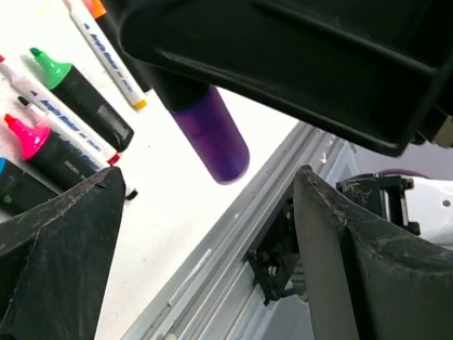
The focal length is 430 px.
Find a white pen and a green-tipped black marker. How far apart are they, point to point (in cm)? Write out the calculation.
White pen: pixel (82, 18), depth ≈ 32.6 cm
Green-tipped black marker: pixel (68, 83), depth ≈ 29.4 cm
Offset in the image plane ≈ 5.4 cm
Depth offset = 32.6 − 29.4 = 3.2 cm
Total distance = √(offset in the image plane² + depth offset²) = √(5.4² + 3.2²) = 6.3 cm
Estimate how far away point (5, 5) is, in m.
0.28
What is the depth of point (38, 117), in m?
0.28
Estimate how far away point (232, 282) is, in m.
0.43
